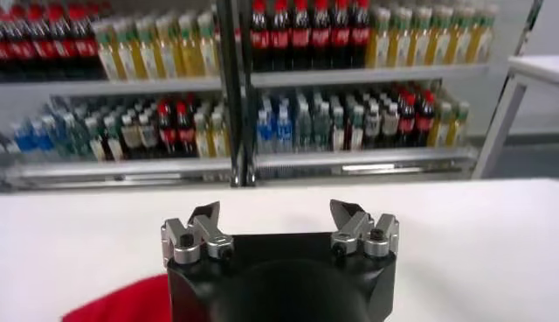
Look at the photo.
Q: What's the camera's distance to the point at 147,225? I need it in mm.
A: Somewhere near 286 mm.
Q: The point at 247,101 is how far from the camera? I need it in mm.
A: The point at 247,101 sits about 1016 mm away.
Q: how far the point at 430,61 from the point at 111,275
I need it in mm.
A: The distance is about 1139 mm.
